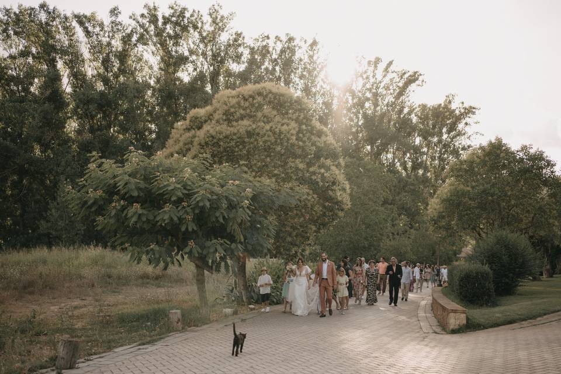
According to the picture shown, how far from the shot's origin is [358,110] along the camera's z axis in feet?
168

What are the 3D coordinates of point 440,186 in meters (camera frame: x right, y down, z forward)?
(17.35, -0.09, 52.59)

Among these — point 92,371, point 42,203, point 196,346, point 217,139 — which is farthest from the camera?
point 42,203

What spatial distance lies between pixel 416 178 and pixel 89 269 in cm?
3829

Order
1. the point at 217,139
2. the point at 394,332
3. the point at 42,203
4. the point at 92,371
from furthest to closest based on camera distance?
1. the point at 42,203
2. the point at 217,139
3. the point at 394,332
4. the point at 92,371

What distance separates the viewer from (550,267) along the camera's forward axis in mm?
47031

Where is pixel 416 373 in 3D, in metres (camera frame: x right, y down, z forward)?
(2.30, 3.16, 8.23)

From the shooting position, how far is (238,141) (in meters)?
18.6

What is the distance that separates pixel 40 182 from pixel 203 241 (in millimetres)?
32743

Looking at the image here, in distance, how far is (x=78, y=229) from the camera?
36.6m

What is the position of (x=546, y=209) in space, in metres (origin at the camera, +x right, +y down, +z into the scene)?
(16.84, 1.42, 30.77)

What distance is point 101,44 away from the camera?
44.0 metres

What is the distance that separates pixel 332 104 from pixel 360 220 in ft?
58.6

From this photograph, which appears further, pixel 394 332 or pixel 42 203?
pixel 42 203

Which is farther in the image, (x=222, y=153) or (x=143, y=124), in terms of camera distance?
(x=143, y=124)

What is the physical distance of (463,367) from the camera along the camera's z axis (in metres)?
8.44

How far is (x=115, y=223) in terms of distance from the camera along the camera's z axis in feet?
45.4

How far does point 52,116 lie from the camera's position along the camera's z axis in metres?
40.3

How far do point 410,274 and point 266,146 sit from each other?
34.6 feet

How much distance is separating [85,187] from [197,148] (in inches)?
199

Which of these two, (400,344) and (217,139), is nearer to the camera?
(400,344)

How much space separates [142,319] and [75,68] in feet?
117

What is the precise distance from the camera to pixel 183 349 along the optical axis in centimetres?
1037
